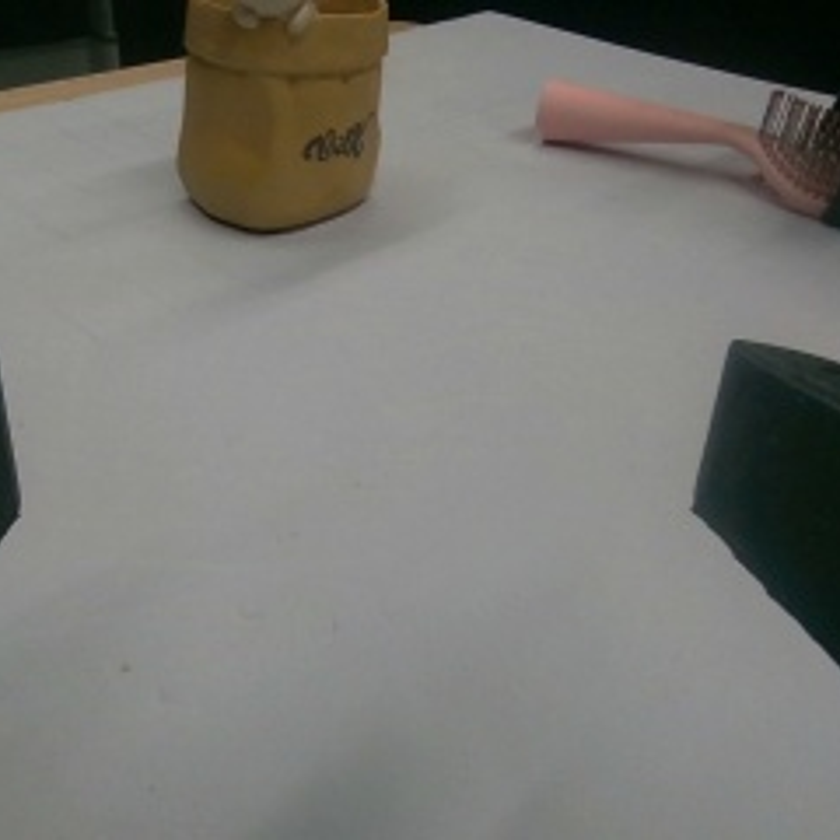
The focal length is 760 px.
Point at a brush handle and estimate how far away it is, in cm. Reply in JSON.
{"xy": [582, 113], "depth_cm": 39.2}
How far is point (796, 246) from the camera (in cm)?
32.4
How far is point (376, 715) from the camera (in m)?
0.145
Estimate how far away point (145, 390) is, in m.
0.220
